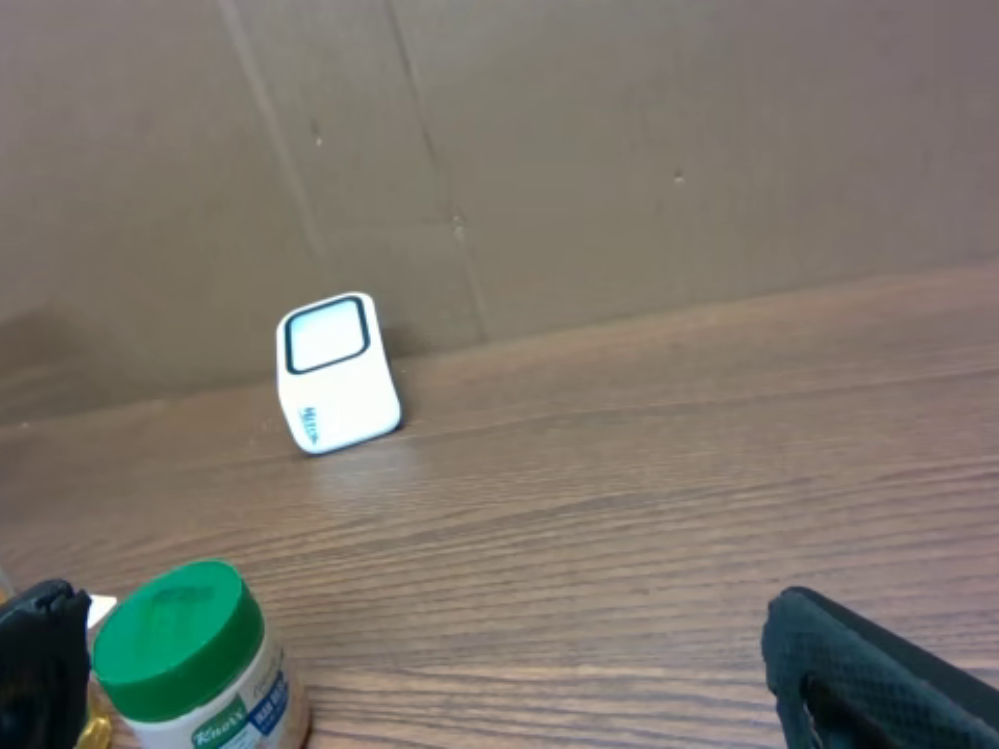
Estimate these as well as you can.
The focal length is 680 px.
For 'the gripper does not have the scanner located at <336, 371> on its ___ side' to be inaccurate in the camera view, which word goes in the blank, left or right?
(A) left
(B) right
(A) left
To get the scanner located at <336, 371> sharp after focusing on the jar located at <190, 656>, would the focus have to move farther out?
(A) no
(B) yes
(B) yes
